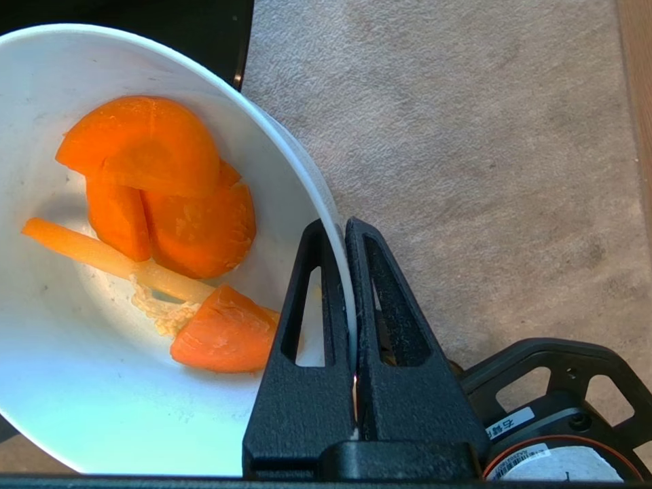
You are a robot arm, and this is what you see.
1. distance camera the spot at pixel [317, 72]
699 mm
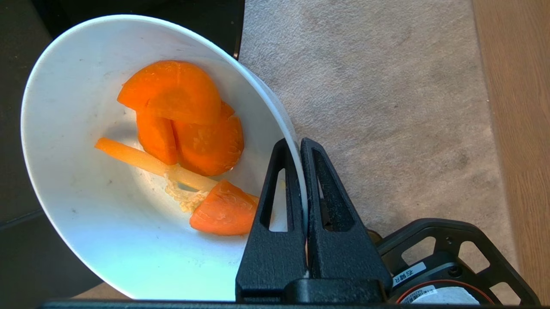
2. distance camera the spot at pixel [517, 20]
654 mm
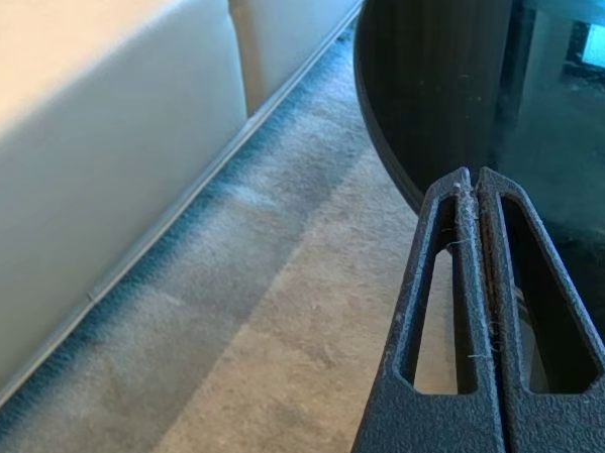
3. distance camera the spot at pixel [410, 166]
550 mm
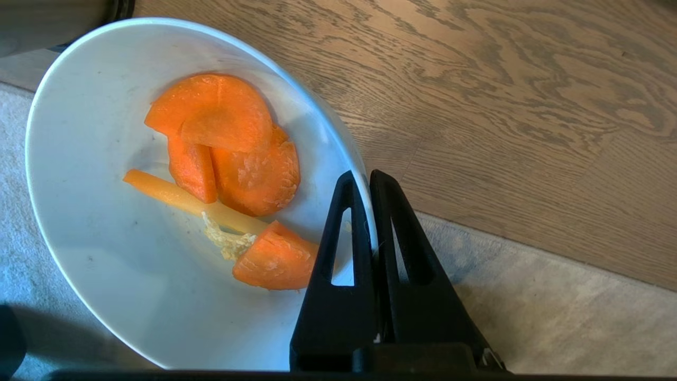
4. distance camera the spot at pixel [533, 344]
894 mm
